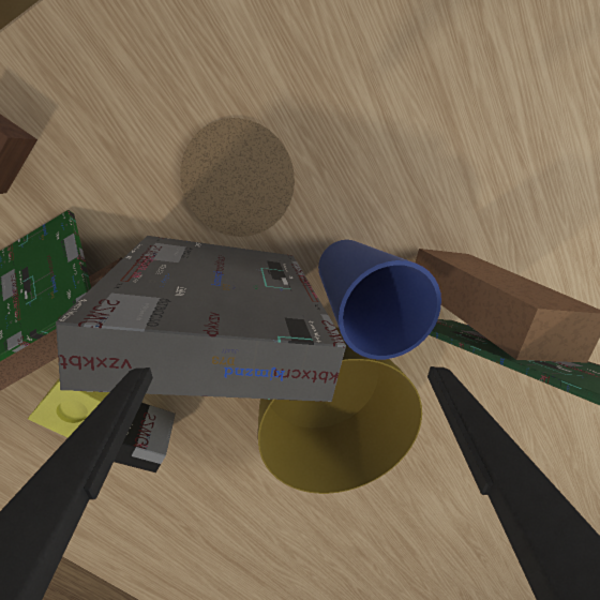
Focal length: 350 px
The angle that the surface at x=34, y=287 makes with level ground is 50°.
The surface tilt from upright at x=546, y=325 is 90°.
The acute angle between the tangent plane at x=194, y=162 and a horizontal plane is 0°.
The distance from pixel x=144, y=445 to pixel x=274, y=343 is 22.3 cm.
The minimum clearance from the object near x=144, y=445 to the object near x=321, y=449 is 8.4 cm.
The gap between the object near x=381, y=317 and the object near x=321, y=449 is 2.0 cm.
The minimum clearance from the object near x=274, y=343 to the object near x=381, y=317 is 1.5 cm.
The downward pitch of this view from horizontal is 66°.
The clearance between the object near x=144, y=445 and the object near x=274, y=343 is 13.5 cm.
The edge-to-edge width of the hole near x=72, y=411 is 2.3 cm.
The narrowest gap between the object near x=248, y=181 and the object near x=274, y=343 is 1.0 cm.
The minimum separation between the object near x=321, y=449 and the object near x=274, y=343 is 3.8 cm.
